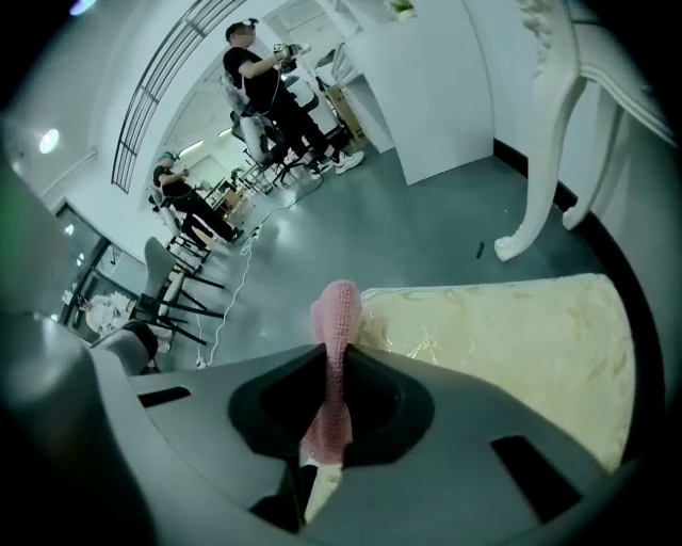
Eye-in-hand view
Looking at this photo, is the surface at (327, 303) farther from the camera than the surface at (323, 192)? Write 1 for yes and 0 for no.
=> 0
Say the depth of the surface at (443, 138).
=> The surface at (443, 138) sits about 57.4 cm away.
Does the gap between the lens and the surface at (352, 307) exceed 19 cm? Write 1 for yes and 0 for no.
=> 0
At what distance from the camera does the surface at (272, 191) appear?
=> The surface at (272, 191) sits about 219.0 cm away.
